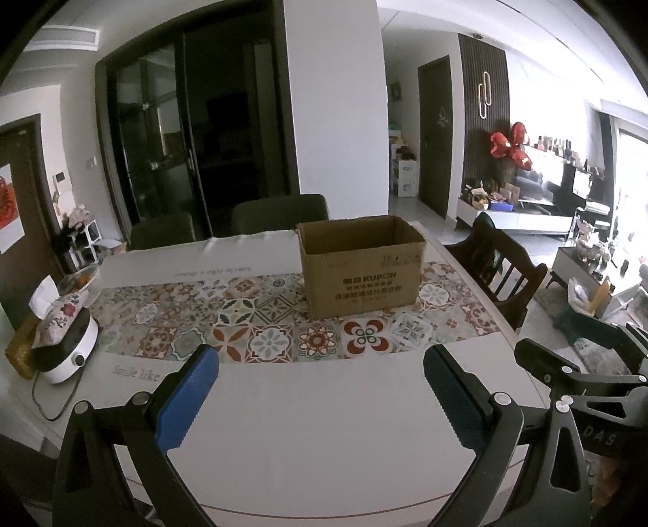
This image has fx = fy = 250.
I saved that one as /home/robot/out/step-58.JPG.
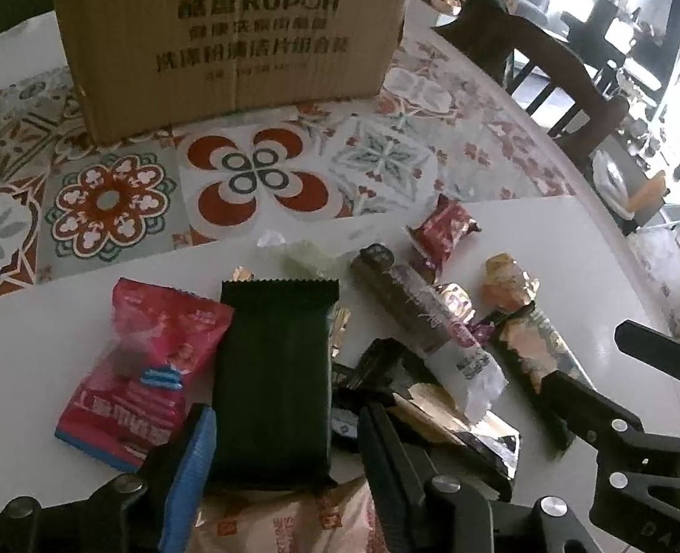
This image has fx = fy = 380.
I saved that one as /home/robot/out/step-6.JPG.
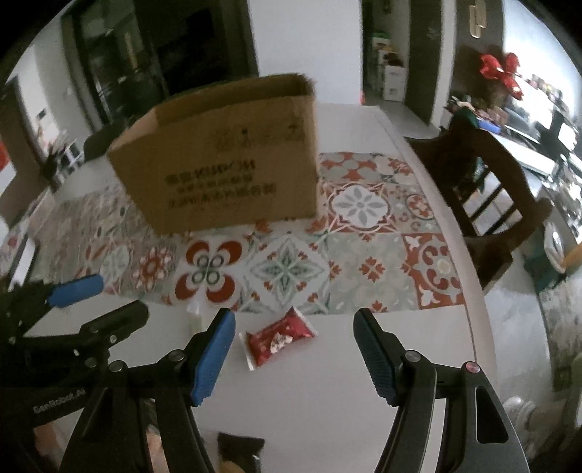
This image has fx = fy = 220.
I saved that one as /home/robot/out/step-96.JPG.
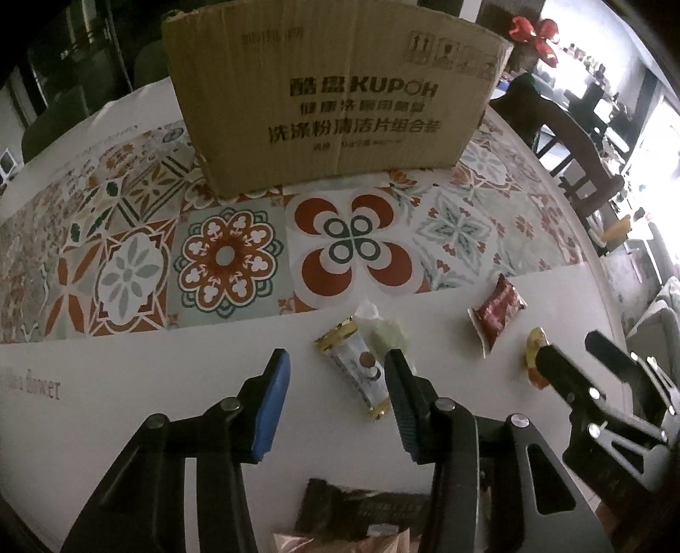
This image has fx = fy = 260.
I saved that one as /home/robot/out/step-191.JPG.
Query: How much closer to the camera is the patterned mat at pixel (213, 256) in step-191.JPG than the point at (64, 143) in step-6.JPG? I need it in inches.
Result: 1.5
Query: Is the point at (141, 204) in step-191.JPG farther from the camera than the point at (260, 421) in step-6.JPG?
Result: yes
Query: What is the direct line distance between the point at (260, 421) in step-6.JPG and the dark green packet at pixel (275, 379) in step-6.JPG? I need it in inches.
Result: 0.7
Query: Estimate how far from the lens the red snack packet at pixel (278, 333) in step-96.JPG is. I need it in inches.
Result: 6.9
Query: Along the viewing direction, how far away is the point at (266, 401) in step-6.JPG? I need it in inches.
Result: 5.1
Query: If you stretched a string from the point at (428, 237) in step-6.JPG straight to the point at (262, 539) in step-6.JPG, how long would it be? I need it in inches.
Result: 6.3
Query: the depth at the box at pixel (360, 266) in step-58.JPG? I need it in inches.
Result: 16.9
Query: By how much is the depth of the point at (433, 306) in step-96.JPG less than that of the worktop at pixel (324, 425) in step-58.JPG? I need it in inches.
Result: 4.6
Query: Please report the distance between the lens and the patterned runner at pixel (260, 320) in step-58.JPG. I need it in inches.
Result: 19.8
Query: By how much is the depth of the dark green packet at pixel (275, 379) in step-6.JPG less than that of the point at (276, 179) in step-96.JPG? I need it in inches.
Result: 3.3
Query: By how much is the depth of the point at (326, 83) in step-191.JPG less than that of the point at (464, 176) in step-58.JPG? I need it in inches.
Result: 81.3
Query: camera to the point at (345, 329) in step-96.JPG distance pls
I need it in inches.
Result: 7.5
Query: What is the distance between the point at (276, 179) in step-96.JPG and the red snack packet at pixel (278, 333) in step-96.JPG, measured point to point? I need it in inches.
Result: 5.8
